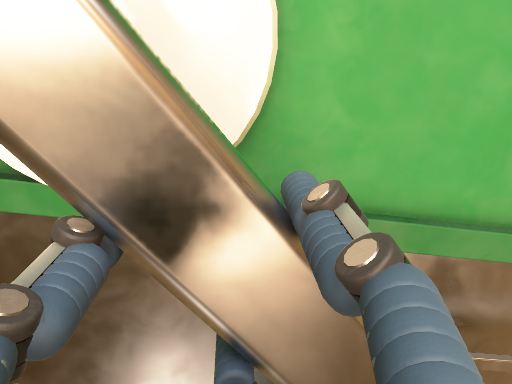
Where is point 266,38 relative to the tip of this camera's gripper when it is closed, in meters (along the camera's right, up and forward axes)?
(0.023, 0.143, 0.143)

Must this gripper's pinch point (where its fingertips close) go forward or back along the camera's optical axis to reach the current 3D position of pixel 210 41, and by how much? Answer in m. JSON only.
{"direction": "forward", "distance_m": 0.139}

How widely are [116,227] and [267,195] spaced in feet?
0.16

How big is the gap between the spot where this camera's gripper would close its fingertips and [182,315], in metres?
0.29

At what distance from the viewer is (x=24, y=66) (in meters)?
0.10

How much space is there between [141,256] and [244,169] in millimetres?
43

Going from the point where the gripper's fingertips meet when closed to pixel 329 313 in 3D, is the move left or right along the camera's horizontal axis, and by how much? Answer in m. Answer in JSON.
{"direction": "right", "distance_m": 0.043}

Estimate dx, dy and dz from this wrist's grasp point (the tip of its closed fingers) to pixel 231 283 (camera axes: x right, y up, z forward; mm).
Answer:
(7, -5, -25)

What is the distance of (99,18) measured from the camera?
10.4 centimetres

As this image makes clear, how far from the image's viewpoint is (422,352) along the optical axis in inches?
2.41

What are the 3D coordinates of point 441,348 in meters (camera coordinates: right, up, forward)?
(0.028, -0.024, 0.062)

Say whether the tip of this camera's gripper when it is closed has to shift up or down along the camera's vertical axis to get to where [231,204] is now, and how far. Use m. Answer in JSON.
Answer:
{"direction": "up", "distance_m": 0.023}

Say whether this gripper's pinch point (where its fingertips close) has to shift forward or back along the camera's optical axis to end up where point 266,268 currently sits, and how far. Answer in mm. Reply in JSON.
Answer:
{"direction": "back", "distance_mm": 23}

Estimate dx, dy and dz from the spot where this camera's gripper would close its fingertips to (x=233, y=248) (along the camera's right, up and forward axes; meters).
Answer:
(0.007, 0.008, -0.029)

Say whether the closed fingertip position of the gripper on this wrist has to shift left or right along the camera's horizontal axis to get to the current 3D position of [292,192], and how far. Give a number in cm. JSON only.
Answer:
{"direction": "right", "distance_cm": 2.8}

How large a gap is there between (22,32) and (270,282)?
10.4 centimetres

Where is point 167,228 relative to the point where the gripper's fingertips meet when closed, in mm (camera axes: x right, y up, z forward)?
(-13, 15, -37)

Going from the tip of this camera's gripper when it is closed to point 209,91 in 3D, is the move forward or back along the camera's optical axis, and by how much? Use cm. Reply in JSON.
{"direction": "forward", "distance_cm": 15.2}

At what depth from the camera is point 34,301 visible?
0.300 ft

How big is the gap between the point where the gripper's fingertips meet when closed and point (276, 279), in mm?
31
